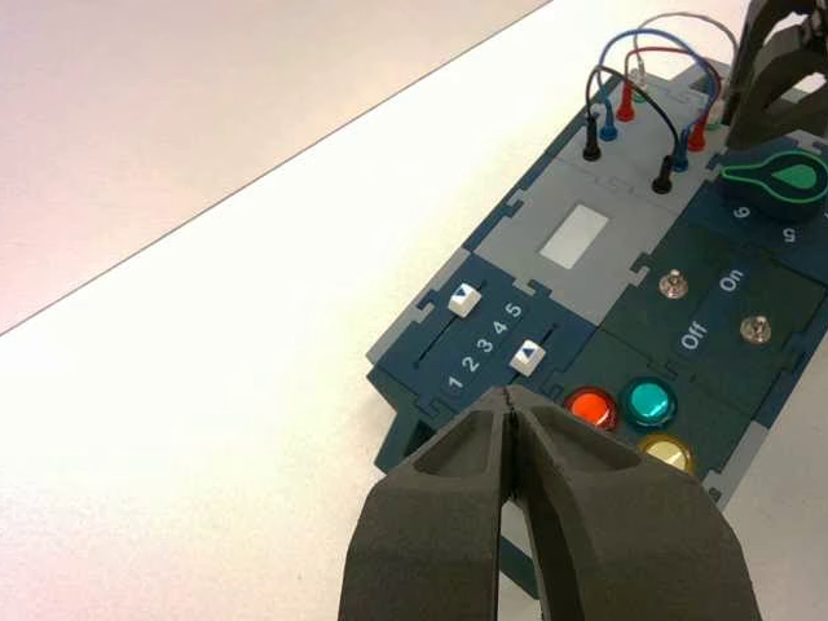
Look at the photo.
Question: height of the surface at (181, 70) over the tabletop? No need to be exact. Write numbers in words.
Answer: one hundred thirty millimetres

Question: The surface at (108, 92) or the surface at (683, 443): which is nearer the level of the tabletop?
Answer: the surface at (683, 443)

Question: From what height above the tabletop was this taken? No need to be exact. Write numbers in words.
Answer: four hundred eight millimetres

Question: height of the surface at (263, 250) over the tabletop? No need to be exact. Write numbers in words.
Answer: zero millimetres

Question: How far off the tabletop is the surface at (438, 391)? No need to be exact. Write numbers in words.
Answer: eighty-eight millimetres

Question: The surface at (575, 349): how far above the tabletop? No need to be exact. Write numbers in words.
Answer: eighty-eight millimetres

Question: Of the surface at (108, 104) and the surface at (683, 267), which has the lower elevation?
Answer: the surface at (683, 267)

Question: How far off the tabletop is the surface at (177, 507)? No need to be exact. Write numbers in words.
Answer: zero millimetres

